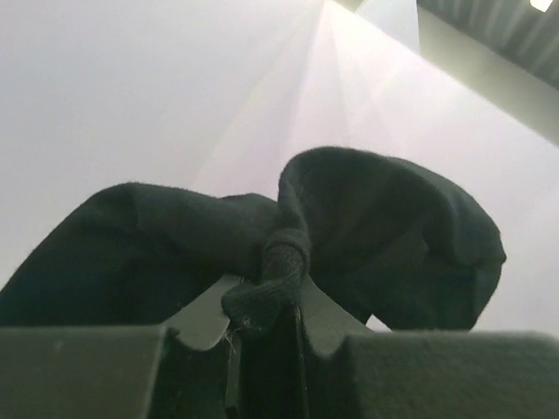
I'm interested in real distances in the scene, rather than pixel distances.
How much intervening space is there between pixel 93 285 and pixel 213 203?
5.8cm

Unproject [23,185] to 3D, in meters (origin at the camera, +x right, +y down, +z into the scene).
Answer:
(-0.416, -0.040, 0.618)

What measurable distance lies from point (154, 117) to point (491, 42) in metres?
3.516

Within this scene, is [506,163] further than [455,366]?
Yes

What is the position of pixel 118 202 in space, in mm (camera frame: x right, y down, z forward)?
(-61, -3, 146)

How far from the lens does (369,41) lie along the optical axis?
2.748 feet

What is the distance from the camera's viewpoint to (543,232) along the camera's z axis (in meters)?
0.719

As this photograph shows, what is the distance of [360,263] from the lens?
14.5 cm

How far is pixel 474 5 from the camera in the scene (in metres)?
3.204

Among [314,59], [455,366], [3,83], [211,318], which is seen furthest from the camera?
[314,59]

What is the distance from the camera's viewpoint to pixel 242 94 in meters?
0.935

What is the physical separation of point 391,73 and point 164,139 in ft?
1.643

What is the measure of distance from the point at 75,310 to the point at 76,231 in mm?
30

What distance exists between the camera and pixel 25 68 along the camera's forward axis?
49.4cm

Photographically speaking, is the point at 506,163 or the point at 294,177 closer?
the point at 294,177

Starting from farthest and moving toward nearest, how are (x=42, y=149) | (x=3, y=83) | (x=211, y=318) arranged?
(x=42, y=149), (x=3, y=83), (x=211, y=318)

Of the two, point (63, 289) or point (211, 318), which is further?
point (63, 289)

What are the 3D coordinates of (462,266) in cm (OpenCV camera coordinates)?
(6.9, 2.2, 14.8)

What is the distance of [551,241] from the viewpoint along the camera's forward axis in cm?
71.3

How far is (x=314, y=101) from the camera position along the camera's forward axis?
88.3 centimetres

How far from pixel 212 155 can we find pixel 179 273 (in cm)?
87.0

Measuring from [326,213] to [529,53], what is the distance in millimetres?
3899

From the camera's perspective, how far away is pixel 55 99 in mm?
561
